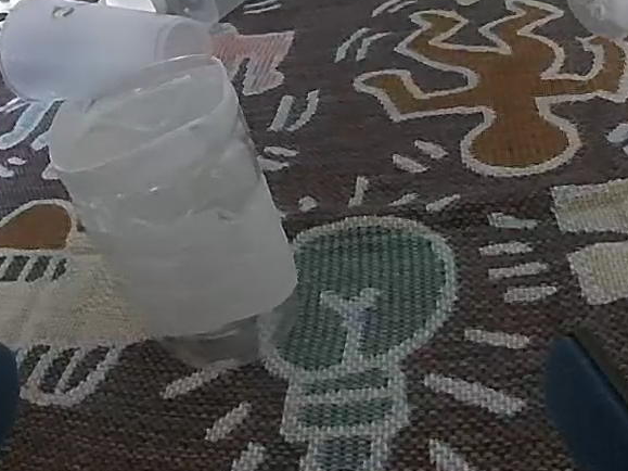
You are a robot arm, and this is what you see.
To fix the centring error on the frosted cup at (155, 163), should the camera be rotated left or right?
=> left
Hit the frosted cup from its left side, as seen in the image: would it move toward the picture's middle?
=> yes
